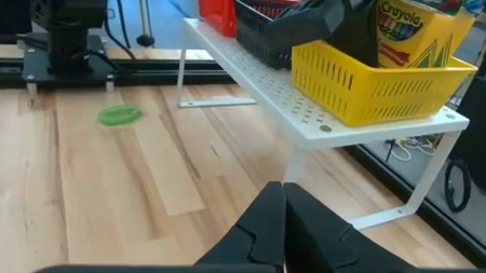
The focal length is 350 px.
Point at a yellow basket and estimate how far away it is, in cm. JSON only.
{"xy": [368, 95], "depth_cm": 27.9}
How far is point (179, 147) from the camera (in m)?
0.465
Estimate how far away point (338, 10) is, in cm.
24.8
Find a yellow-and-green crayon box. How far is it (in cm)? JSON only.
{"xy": [421, 35], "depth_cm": 29.8}
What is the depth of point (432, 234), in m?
0.411
